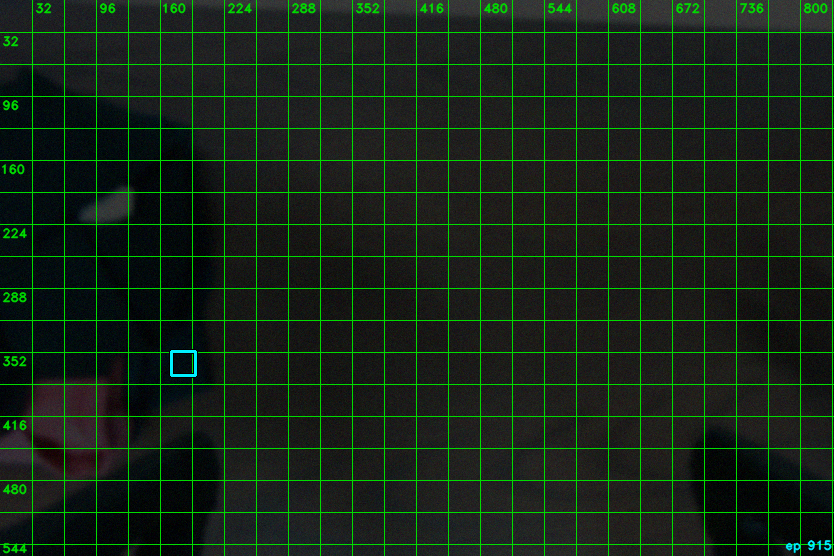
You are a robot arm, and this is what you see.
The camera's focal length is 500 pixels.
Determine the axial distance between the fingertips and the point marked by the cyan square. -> 0.251 meters
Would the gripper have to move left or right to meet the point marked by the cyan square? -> left
